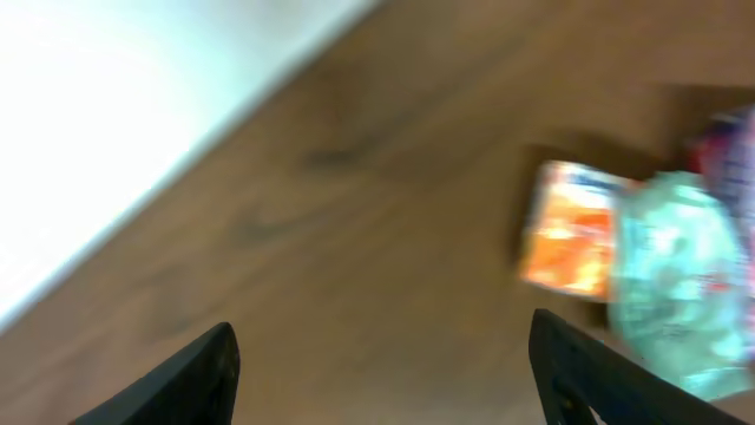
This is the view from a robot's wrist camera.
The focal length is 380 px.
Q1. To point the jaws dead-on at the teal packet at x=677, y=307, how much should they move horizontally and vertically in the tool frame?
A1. 15.0 centimeters to the right, then 5.0 centimeters down

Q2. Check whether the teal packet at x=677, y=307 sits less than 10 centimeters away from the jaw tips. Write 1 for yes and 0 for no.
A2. 0

